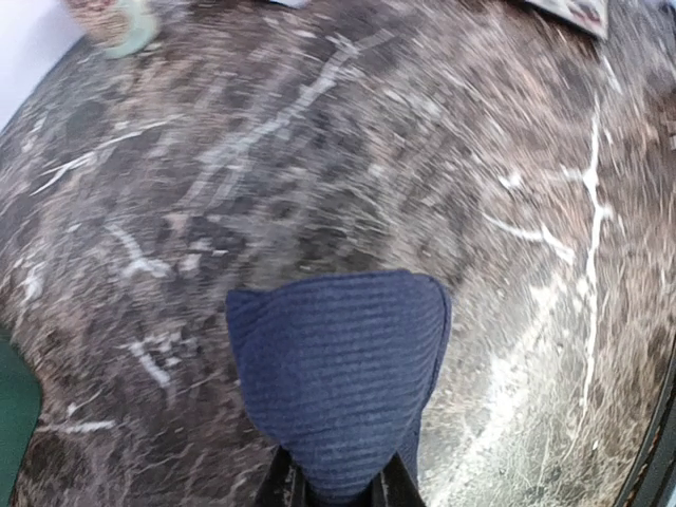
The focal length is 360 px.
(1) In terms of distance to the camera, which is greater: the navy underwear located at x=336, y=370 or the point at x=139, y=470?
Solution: point at x=139, y=470
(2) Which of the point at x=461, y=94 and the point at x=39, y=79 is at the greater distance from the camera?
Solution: point at x=39, y=79
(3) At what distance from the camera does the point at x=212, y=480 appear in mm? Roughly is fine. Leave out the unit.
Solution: 181
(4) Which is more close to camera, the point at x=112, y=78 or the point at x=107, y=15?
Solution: point at x=107, y=15
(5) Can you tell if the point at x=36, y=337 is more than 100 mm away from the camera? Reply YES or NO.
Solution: YES
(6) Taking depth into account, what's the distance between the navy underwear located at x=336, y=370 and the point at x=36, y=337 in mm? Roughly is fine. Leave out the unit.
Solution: 278
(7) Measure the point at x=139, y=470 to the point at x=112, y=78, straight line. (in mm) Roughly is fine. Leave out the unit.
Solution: 355
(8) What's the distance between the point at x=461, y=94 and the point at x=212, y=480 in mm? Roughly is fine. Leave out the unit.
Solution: 316
